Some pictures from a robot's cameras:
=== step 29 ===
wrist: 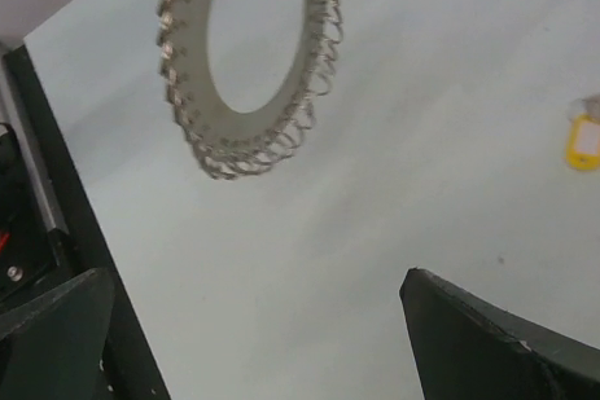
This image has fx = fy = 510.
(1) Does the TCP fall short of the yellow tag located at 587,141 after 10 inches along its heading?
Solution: No
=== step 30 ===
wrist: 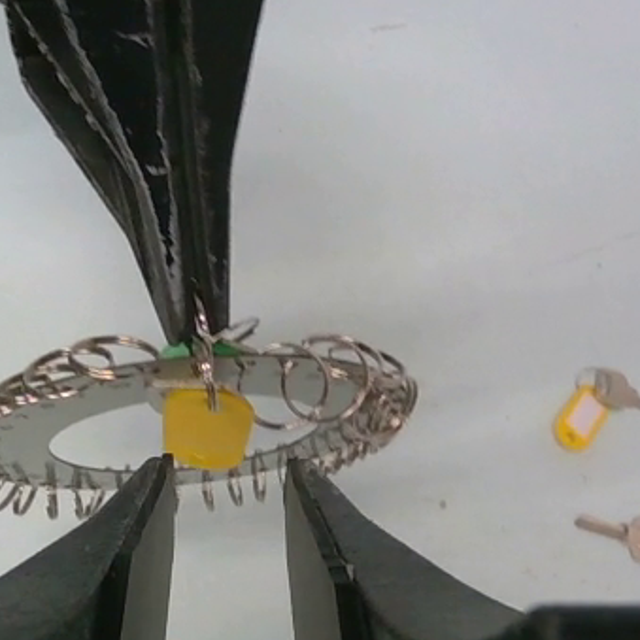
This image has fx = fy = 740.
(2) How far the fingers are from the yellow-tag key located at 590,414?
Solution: 13.8 inches
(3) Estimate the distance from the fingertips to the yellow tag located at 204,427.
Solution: 1.3 inches
